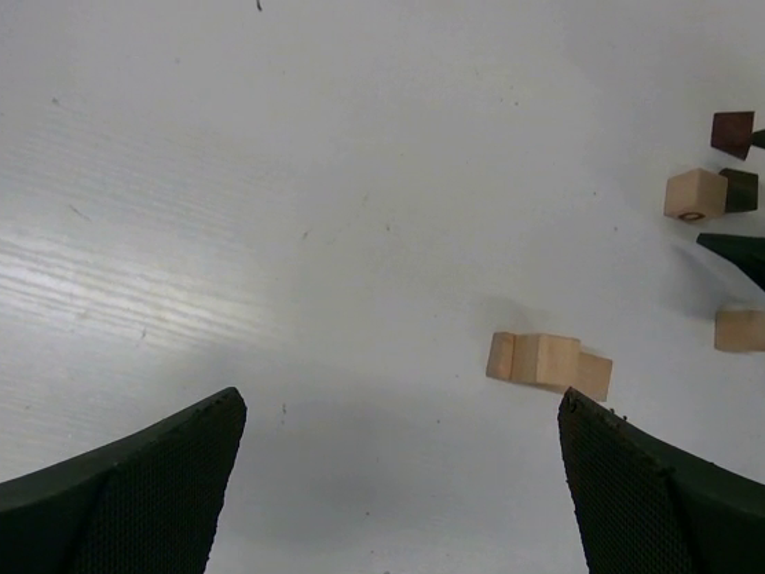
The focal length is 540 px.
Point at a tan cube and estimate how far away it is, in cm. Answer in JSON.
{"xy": [696, 193], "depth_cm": 39.1}
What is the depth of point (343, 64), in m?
0.326
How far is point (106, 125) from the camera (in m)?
0.279
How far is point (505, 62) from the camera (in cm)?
36.8
